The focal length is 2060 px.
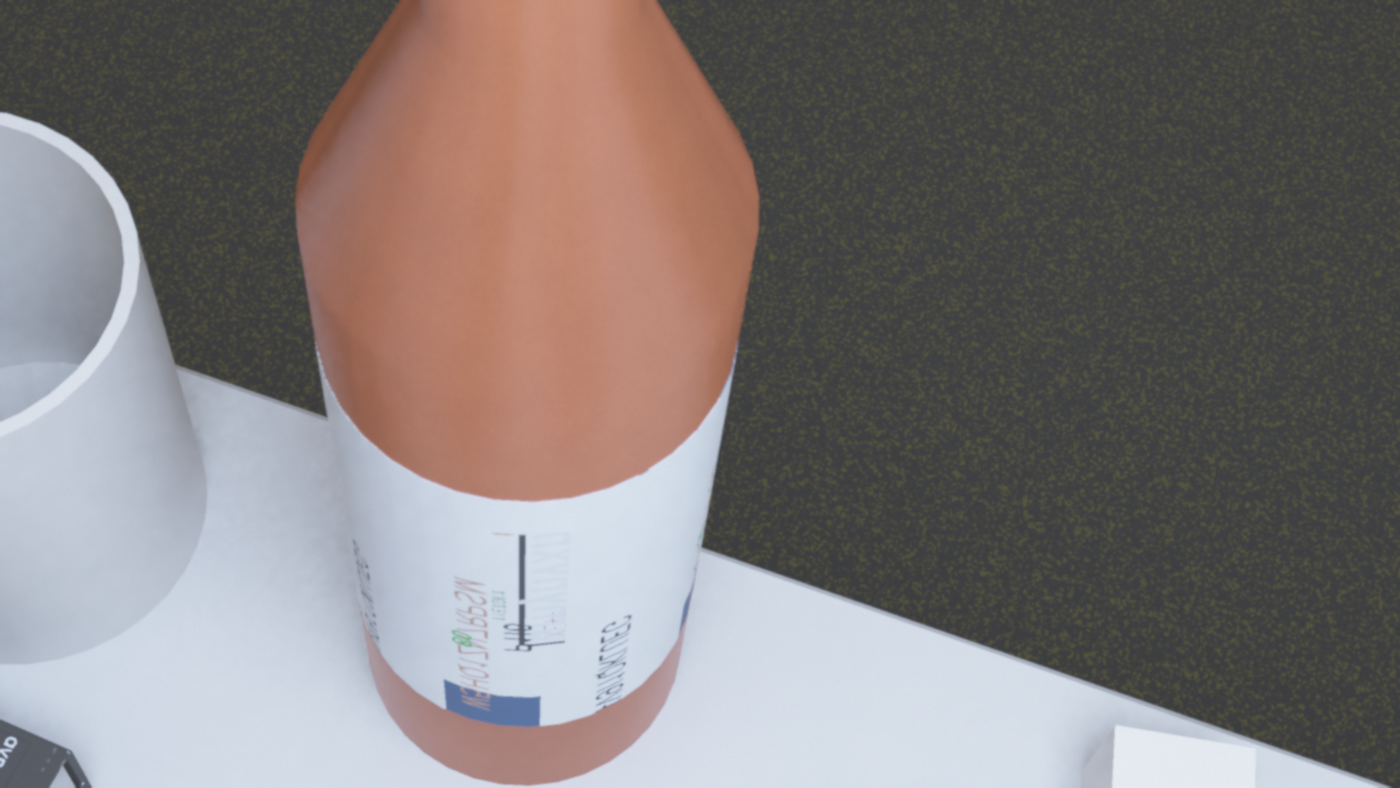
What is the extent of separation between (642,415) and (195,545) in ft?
0.673

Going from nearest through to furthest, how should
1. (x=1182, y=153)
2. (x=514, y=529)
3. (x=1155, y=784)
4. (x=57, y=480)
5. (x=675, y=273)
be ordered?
1. (x=675, y=273)
2. (x=514, y=529)
3. (x=57, y=480)
4. (x=1155, y=784)
5. (x=1182, y=153)

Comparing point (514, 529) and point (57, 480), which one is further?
point (57, 480)

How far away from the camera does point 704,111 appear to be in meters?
0.318

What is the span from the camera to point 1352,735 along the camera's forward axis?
133.1cm

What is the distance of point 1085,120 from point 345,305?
1.301m

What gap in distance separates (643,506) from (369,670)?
0.150m

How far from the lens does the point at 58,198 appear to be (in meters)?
0.452

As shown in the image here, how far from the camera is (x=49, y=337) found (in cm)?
51.1

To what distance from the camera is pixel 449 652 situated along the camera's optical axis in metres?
0.417

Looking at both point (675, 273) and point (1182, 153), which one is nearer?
point (675, 273)

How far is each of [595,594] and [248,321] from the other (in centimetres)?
107.1

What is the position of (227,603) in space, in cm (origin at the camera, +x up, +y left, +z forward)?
(-5.1, 11.4, 49.8)

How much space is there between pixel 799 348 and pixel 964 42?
1.023 feet

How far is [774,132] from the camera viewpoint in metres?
1.533

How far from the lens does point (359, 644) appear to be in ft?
1.625

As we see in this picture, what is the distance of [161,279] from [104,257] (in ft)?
3.270

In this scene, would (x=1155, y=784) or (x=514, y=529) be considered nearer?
(x=514, y=529)

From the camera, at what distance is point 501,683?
42.4 centimetres

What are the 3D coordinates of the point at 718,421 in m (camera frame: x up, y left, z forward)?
(-0.005, -0.003, 0.376)

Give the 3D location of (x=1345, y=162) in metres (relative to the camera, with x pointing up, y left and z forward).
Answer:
(0.176, -0.490, 1.560)

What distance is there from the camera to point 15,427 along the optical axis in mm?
399

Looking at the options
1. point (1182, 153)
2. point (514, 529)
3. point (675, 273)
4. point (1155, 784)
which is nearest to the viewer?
point (675, 273)
